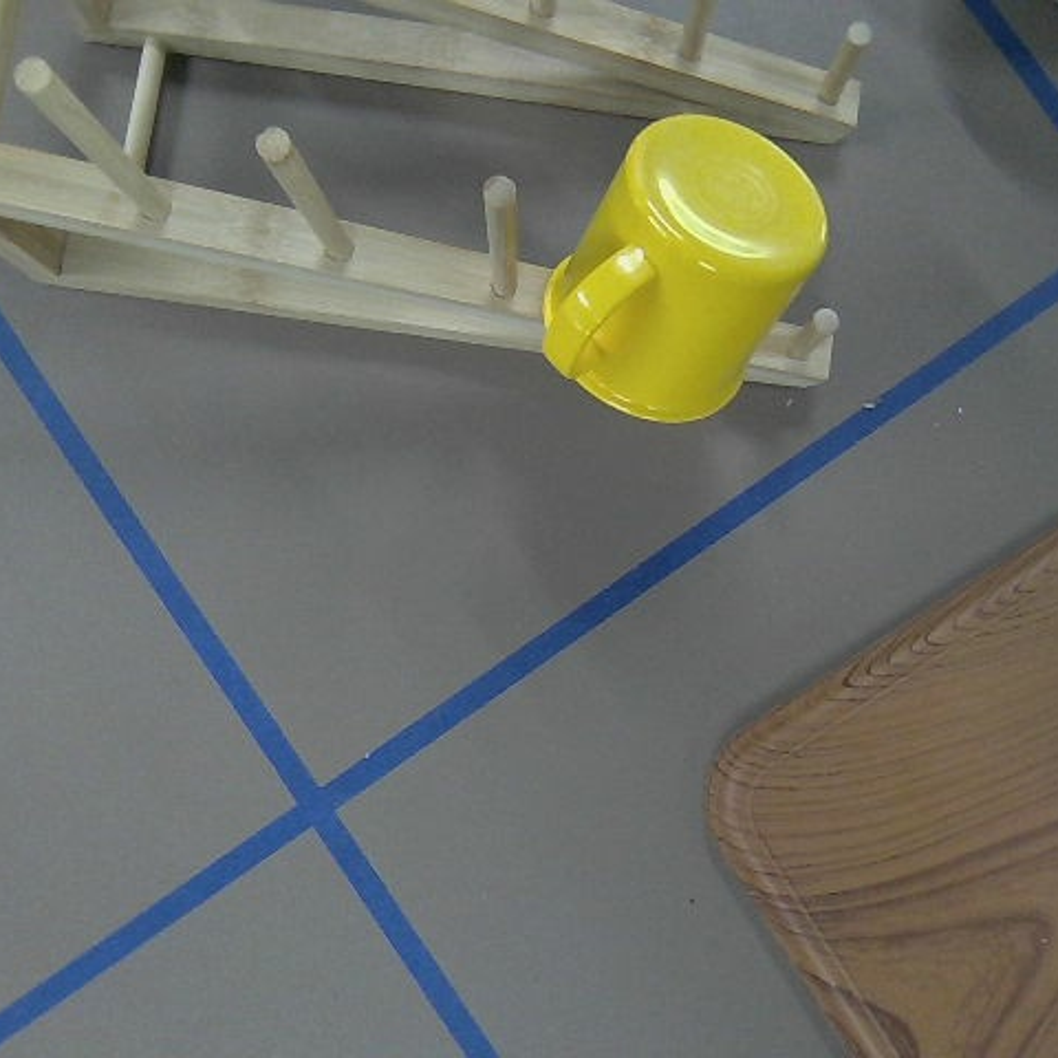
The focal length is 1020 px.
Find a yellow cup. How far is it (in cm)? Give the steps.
Position in the image: (706, 232)
Edges: (606, 399), (764, 140)
Apparent span = √((764 − 606)² + (399 − 140)²) = 303 px
Physical span ≈ 9.3 cm
Depth = focal length × physical span ÷ apparent span = 1020 × 9.3 ÷ 303 = 31.3 cm
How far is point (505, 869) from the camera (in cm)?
38.6
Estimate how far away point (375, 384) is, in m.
0.401
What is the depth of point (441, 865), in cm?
38.6
